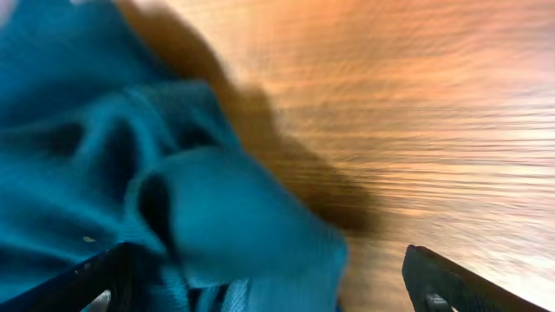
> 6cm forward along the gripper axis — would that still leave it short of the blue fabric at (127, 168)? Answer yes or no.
no
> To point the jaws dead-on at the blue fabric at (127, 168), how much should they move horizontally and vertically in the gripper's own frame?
left: 5.7cm and up: 2.1cm
